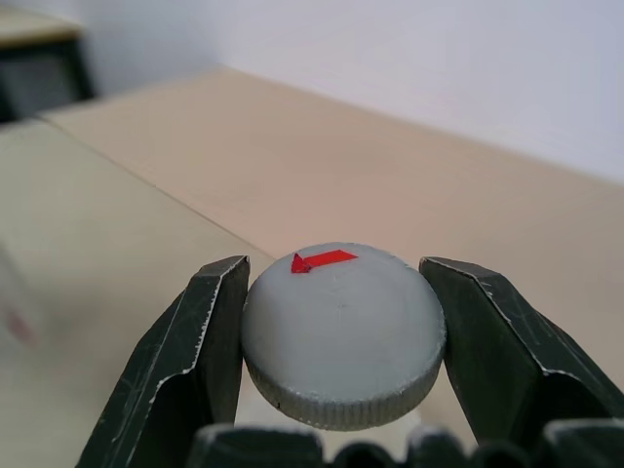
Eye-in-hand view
Is point (134,186) or is the lid seen at (341,332) the farther one from the camera?
point (134,186)
What distance separates the lid seen at (341,332) from point (325,338)? Give it in mm.
4 mm
Do you think point (143,351) or point (360,267) is closer to the camera?
point (143,351)
How much distance separates the camera from point (426,294)? Give it in mm.
91 mm
the depth at point (325,338)? Give it in mm.
80 mm
Point (388,382) to point (312,345), how far? Give it in mm.
17 mm
what is distance of point (312,345) to the camera
Give it in mm.
79 mm
camera to point (388,382) distance pls
Give it in mm.
72 mm
